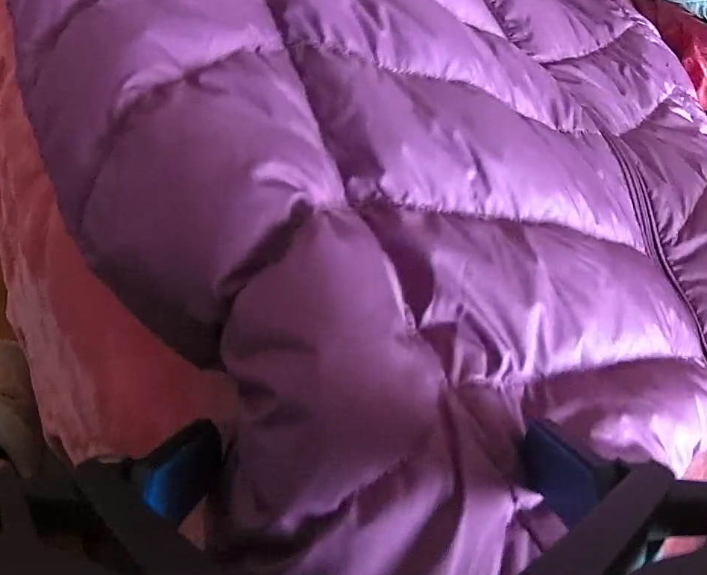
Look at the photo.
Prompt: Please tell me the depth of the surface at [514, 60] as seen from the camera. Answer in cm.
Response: Roughly 23 cm

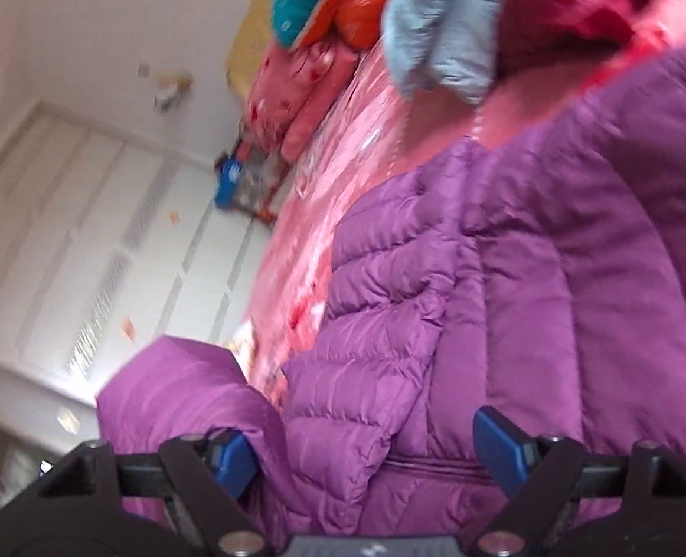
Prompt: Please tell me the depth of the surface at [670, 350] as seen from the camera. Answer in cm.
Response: Roughly 12 cm

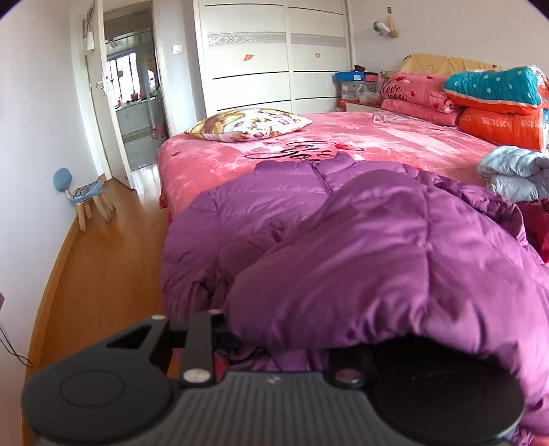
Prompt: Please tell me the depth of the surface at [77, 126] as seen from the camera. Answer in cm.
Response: Roughly 173 cm

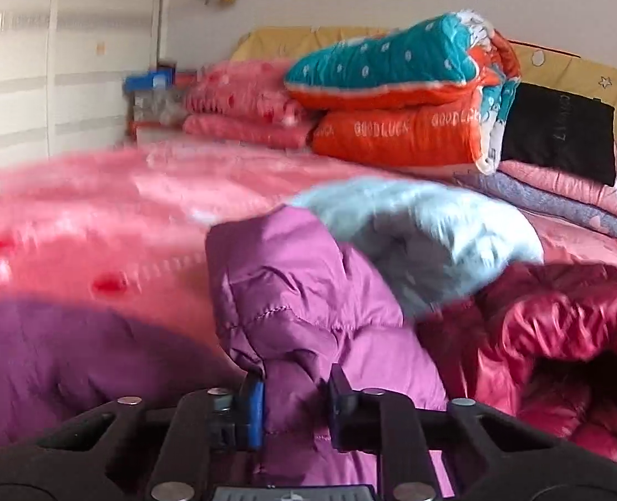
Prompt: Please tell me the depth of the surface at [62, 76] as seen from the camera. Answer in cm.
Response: Roughly 177 cm

